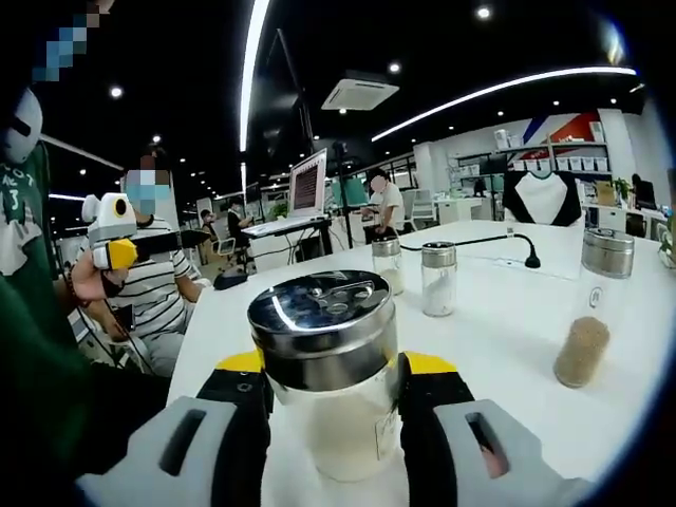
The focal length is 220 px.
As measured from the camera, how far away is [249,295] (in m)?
0.44

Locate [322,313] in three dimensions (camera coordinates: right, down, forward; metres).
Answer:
(-0.004, 0.020, 0.073)

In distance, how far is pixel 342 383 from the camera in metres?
0.07

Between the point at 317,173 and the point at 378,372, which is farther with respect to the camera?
the point at 317,173

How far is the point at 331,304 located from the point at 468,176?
19.118 feet

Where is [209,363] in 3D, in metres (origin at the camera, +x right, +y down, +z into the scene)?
(-0.152, 0.134, 0.212)

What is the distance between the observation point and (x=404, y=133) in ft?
17.12

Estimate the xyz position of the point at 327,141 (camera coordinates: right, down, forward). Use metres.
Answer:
(-0.081, -1.119, 2.031)

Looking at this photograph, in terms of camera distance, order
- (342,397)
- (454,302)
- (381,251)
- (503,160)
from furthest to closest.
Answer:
(503,160) > (381,251) > (454,302) > (342,397)

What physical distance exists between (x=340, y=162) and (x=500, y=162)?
276.4 cm

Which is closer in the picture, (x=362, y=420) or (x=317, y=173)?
(x=362, y=420)

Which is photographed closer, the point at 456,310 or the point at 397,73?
the point at 456,310

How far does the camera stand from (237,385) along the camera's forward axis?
70 millimetres

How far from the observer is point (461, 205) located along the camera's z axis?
2.92 metres

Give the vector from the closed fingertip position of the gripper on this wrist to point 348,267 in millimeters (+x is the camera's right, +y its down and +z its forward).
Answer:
(18, -19, 409)

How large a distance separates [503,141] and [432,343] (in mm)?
5286

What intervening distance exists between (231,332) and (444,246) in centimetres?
31.2

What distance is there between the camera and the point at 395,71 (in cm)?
204.8

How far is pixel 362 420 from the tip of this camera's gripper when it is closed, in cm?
5.8

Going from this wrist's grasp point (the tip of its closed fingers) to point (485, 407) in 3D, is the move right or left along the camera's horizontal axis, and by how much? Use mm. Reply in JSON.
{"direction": "right", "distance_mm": 37}

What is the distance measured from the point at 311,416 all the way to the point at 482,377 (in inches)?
6.16

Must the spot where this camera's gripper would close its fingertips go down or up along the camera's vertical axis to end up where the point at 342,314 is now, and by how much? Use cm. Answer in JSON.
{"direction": "up", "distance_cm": 3.5}

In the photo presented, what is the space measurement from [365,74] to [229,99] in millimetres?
1899

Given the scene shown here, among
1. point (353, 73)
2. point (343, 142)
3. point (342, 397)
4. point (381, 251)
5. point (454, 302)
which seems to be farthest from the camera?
point (353, 73)

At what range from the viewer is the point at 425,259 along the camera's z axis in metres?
0.25

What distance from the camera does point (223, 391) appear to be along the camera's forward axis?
0.210 ft

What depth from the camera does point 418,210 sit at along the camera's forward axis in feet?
11.14
